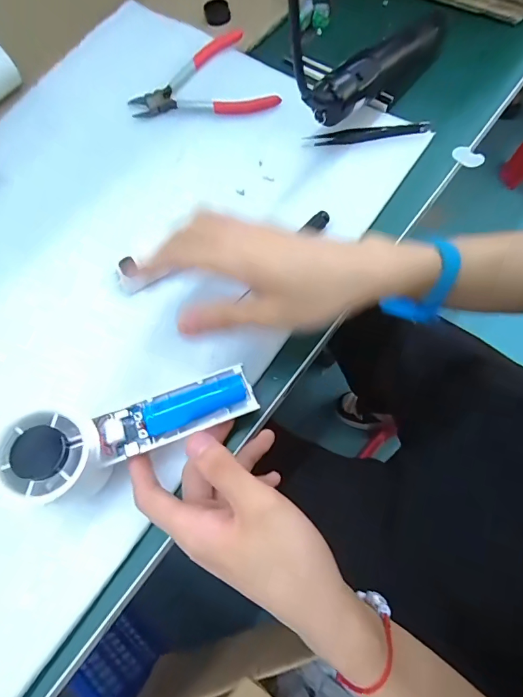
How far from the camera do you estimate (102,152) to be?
0.405 metres

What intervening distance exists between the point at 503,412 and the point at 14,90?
651 mm

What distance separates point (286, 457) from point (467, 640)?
0.826ft

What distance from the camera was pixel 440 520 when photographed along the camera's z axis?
0.433 meters

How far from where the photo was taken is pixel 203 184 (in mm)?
417

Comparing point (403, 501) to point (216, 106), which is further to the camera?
point (403, 501)

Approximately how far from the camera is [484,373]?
42.6 cm

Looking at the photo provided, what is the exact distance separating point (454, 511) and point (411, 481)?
0.173 ft

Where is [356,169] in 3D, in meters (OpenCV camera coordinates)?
(0.095, -0.179, 0.383)

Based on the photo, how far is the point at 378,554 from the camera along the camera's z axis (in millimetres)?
433

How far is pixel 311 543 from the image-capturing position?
7.74 inches

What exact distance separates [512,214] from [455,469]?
1.022 metres

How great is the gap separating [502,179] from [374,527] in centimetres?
117.3

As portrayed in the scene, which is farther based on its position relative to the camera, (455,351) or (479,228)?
(479,228)

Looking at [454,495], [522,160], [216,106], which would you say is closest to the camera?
[216,106]

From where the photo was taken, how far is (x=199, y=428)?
0.822 feet

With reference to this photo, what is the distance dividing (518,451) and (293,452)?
0.815 ft

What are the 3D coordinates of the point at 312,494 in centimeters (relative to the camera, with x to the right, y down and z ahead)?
(6.3, 17.9, 46.8)

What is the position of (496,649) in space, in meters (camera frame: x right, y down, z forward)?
(0.225, 0.288, 0.366)

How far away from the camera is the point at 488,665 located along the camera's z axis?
36.0cm

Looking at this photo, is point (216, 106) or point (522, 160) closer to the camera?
point (216, 106)

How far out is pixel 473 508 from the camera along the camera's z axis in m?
0.425

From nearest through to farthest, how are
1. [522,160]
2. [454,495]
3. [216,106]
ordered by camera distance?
[216,106] < [454,495] < [522,160]
